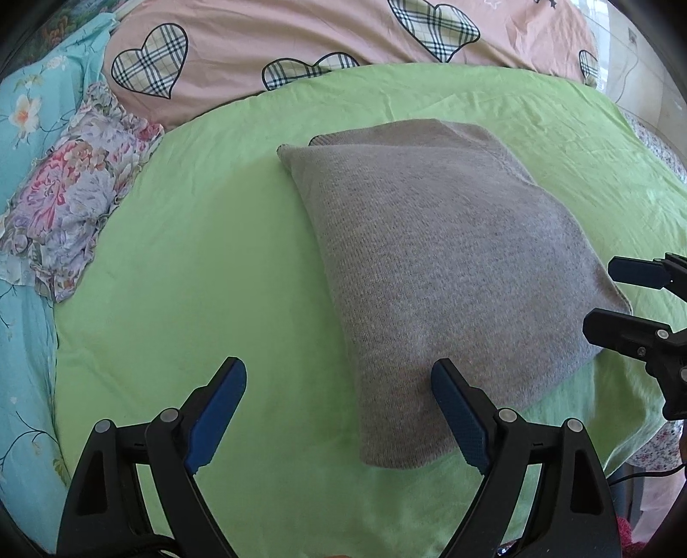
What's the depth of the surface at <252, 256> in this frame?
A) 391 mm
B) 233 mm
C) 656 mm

B) 233 mm

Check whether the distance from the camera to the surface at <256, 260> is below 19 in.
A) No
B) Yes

B) Yes

